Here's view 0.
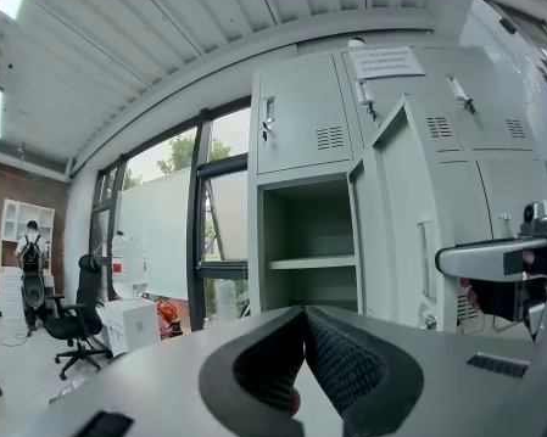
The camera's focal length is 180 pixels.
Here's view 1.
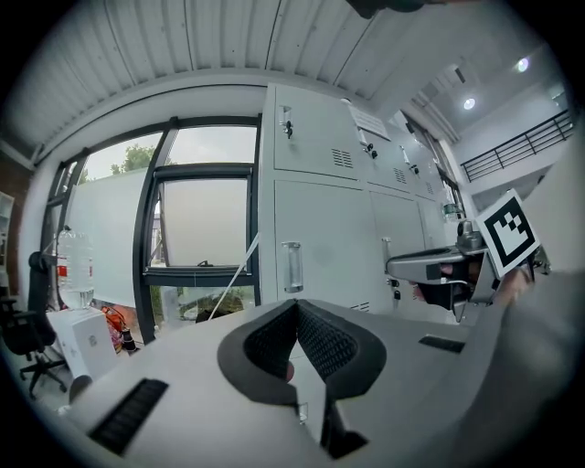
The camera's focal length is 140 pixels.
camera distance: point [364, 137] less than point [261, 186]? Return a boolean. false
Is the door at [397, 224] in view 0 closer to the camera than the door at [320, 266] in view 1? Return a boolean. true
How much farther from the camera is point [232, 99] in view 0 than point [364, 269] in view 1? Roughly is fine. 1.3 metres
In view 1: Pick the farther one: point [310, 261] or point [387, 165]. point [387, 165]
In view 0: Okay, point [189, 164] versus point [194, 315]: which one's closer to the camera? point [194, 315]
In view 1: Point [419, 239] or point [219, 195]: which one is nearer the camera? point [419, 239]
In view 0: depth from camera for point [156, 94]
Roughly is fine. about 1.5 metres
